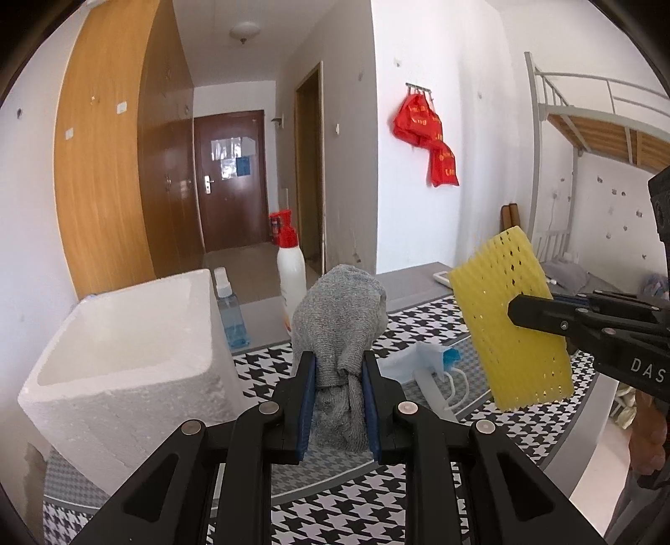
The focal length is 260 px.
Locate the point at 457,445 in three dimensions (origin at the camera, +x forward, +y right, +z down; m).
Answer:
(0.063, 0.037, 0.048)

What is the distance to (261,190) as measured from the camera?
3.510 m

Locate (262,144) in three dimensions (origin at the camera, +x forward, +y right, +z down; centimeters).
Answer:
(320.6, -108.6, -215.1)

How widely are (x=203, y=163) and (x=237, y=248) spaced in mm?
1397

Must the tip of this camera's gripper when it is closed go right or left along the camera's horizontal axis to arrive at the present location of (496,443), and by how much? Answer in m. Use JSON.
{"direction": "right", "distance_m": 0.048}

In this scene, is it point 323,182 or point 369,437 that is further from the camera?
point 323,182

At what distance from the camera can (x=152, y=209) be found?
114.3 cm

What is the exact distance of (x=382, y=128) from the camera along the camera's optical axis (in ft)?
3.984

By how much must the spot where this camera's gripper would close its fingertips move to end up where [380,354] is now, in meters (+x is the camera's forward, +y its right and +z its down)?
(0.240, 0.065, 0.059)

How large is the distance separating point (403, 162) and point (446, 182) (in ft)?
1.052

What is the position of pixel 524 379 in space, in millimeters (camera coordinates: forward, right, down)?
(128, 122, 57)

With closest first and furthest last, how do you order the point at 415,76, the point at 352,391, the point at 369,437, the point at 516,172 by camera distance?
the point at 369,437 → the point at 352,391 → the point at 415,76 → the point at 516,172

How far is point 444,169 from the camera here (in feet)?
4.514

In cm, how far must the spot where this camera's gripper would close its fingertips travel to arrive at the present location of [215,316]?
12.8

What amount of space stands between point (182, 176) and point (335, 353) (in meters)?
2.885

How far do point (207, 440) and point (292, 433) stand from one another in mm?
29

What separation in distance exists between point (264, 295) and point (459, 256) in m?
1.690

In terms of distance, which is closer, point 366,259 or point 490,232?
point 366,259

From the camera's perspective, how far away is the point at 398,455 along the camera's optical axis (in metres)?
0.067

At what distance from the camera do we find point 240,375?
1.095 ft

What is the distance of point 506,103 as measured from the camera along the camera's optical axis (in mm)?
1464

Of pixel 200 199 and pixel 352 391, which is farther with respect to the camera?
pixel 200 199

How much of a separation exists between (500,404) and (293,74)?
3.341 meters

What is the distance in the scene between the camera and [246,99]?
2801 mm

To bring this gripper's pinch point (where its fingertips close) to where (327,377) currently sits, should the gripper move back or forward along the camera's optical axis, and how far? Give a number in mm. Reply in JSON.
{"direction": "back", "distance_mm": 20}

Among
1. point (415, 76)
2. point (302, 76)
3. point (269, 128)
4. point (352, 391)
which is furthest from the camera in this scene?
point (269, 128)

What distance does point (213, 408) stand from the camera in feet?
0.397
